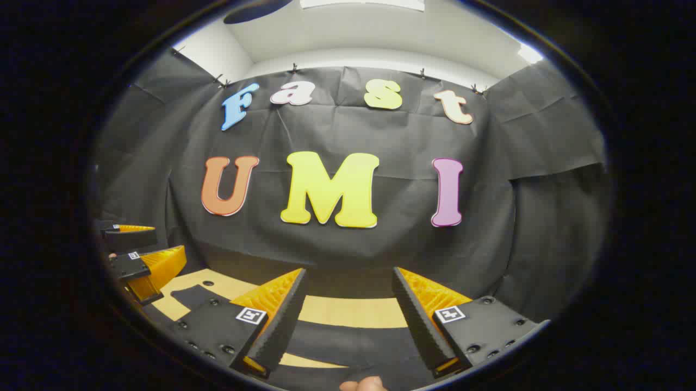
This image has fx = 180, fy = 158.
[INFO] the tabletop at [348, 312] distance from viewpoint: 21.2 in.
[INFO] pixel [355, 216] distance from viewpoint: 24.1 in.
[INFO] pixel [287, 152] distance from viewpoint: 25.0 in.
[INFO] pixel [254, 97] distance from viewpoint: 26.0 in.
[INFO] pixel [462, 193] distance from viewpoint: 25.6 in.
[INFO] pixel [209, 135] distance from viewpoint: 22.2 in.
